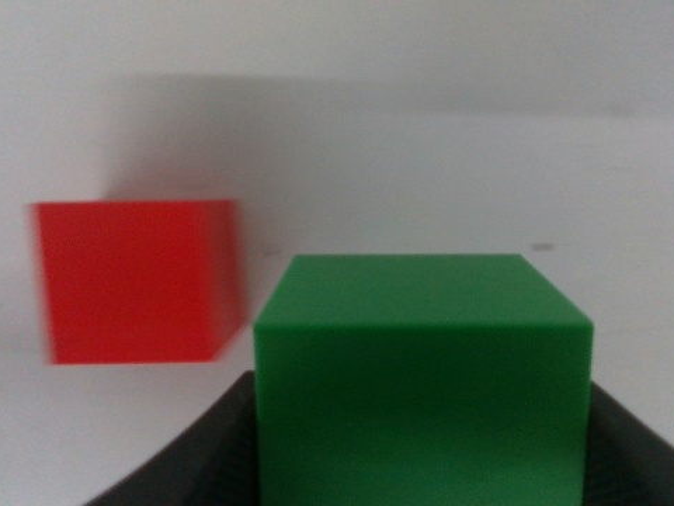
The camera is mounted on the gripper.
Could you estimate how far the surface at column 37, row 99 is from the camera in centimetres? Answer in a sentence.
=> The surface at column 37, row 99 has a depth from the camera of 23.6 centimetres.
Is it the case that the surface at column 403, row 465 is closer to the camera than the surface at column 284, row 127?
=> Yes.
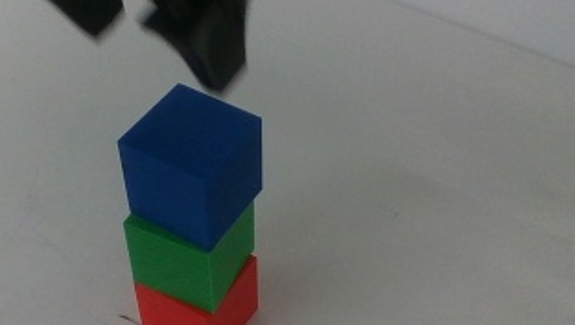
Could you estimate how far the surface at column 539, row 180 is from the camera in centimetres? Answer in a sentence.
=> The surface at column 539, row 180 has a depth from the camera of 58.6 centimetres.
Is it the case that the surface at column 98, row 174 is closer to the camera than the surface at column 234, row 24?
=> No.
